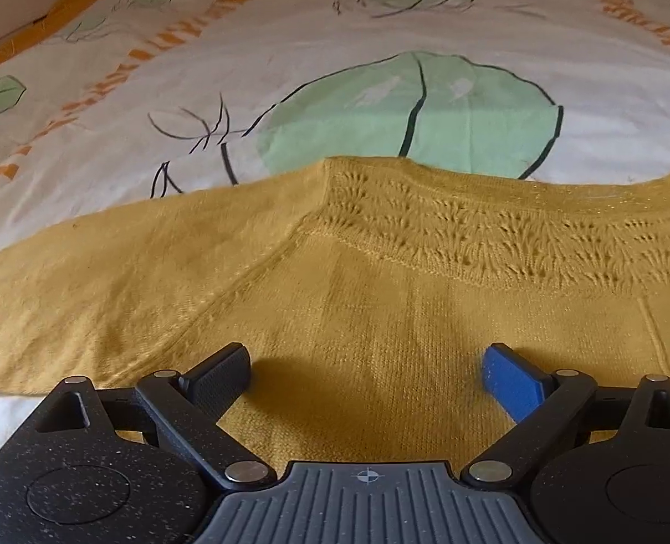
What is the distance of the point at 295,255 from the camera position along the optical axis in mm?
182

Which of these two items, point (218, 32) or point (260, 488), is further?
point (218, 32)

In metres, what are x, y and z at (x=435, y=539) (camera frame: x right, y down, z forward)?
(0.013, 0.037, 0.047)

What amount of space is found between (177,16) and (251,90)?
1.674 ft

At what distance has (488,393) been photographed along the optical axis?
4.78 inches

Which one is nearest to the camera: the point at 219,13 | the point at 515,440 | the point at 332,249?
the point at 515,440

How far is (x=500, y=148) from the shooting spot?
0.22 meters

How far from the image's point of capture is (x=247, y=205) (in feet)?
0.70

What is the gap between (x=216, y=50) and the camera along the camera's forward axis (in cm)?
46.7

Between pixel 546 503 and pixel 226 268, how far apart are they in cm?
15.9

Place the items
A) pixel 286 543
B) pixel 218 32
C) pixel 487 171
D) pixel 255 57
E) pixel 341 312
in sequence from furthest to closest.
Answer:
pixel 218 32 → pixel 255 57 → pixel 487 171 → pixel 341 312 → pixel 286 543

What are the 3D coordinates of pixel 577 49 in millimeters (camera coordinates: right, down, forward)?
(254, -237, 335)

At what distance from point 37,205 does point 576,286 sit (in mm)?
349

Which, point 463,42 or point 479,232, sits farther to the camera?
point 463,42

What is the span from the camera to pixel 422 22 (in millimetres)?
445

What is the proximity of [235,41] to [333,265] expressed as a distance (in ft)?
1.51

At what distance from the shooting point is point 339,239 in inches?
7.23

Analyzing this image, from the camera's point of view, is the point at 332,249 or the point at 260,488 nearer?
the point at 260,488

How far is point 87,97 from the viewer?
444 millimetres

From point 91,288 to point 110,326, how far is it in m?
0.03

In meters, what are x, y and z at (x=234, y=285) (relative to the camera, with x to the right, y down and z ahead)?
(-0.043, 0.006, 0.173)

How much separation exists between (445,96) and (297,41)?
259 mm

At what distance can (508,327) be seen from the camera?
0.14 m
